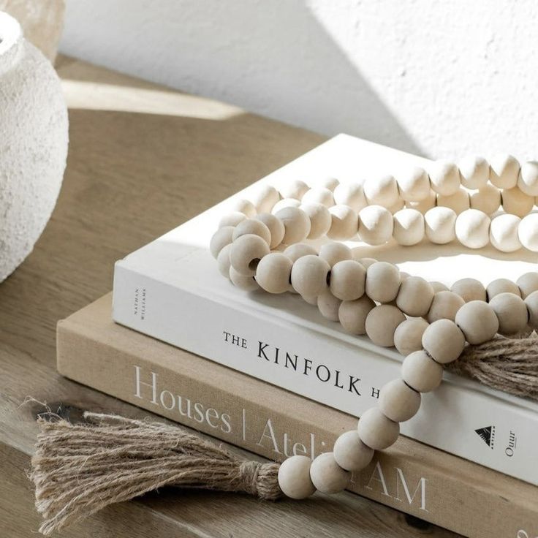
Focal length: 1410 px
The real-world distance between the wooden bead at (444,341) and the book spine at (330,370) is approximately 73 mm.
The book spine at (330,370) appears at a camera distance of 694 mm.
Measured from the camera, the jute tassel at (131,465) is 682 mm away.
The distance between the lens and the round wooden bead at (398,400) is 650 mm.
A straight line from the spot at (376,321) to the jute tassel at (131,465) would be 137 mm long.
The wooden bead at (444,341) appears at a camera distance of 644 mm.
